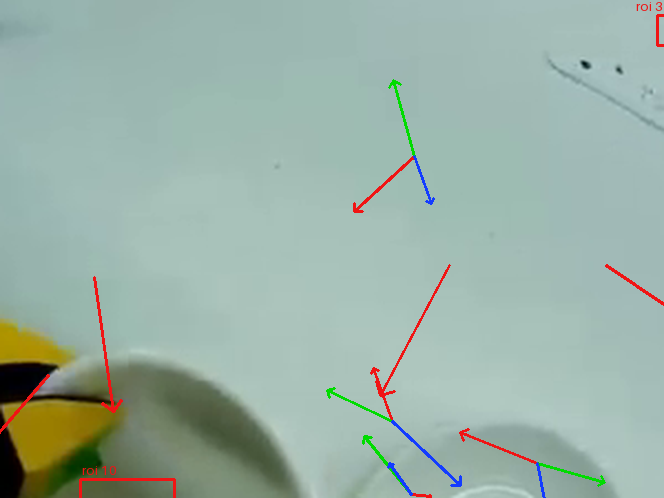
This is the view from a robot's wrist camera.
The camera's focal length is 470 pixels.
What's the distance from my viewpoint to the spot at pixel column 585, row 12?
34.6 cm
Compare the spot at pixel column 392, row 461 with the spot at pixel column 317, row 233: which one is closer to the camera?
the spot at pixel column 392, row 461
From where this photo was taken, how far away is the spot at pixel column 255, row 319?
24.2 cm
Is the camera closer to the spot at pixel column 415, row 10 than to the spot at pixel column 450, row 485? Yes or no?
no
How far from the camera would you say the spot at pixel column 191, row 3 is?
36.4 cm
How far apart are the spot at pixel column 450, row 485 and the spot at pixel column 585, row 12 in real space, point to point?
40.6 cm
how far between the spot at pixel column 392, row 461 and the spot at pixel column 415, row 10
32.8 cm
